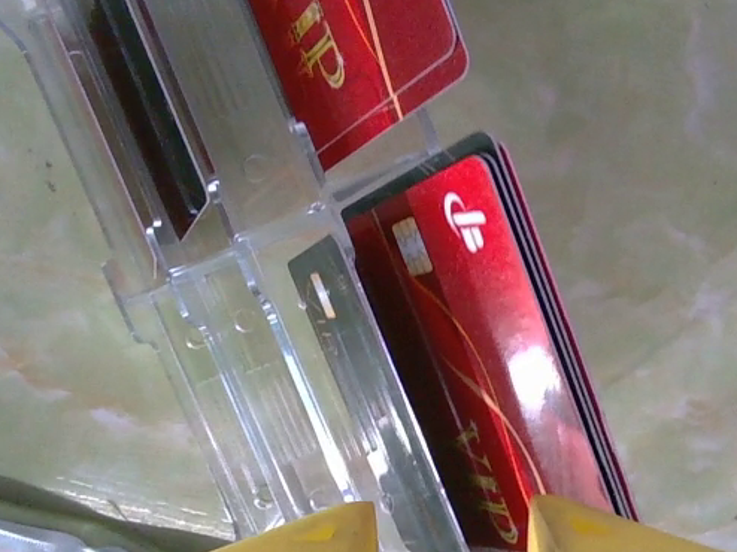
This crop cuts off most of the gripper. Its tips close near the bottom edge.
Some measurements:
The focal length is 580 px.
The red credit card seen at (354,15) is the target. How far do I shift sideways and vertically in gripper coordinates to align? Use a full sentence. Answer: In the gripper's own frame, pointing the fingers straight at the red credit card seen at (354,15) calls for a shift of 0.018 metres left and 0.075 metres up.
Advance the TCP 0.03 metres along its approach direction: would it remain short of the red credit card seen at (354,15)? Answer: Yes.
